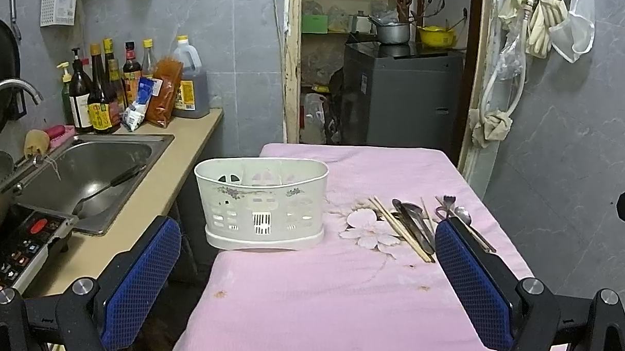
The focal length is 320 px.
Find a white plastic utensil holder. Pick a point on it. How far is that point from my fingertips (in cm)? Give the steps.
Where the fingertips would meet: at (307, 212), depth ≈ 13.1 cm
White plastic utensil holder: at (262, 204), depth ≈ 41.6 cm
Ahead = object depth − fingertip depth = 41.6 − 13.1 = 28.5 cm
Right of the fingertips ≈ -6.1 cm
Down from the fingertips ≈ 6.5 cm
Distance = √(ahead² + right² + down²) = √(28.5² + (-6.1)² + 6.5²) = 29.9 cm
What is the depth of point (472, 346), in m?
0.28
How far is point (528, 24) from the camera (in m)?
0.78
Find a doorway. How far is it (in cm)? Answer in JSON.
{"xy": [391, 3], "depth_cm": 215.3}
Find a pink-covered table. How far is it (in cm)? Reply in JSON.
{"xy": [339, 312], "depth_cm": 34.7}
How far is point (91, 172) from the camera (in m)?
0.76
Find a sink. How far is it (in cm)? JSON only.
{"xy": [92, 173], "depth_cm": 75.8}
